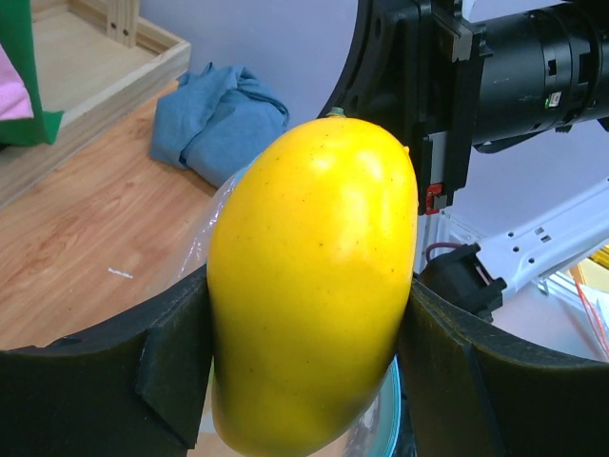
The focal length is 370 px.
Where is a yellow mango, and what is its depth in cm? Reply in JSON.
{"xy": [311, 257], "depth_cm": 9.7}
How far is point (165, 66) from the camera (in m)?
0.602
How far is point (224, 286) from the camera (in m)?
0.109
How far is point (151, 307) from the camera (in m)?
0.099
